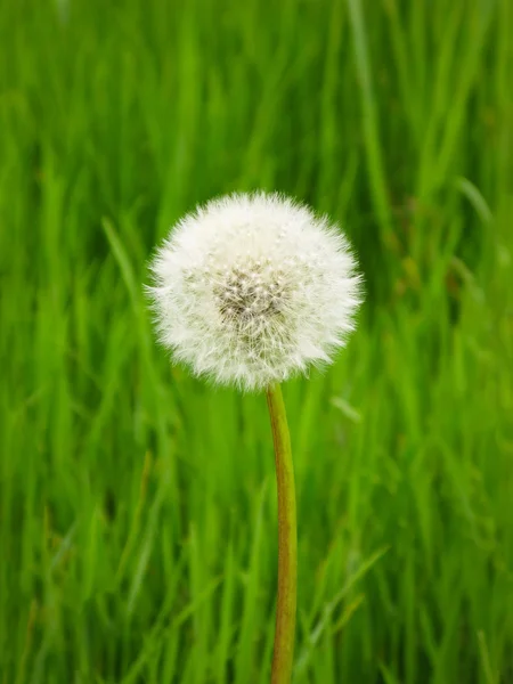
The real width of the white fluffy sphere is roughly 4 cm.
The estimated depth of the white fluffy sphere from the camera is 32 cm.
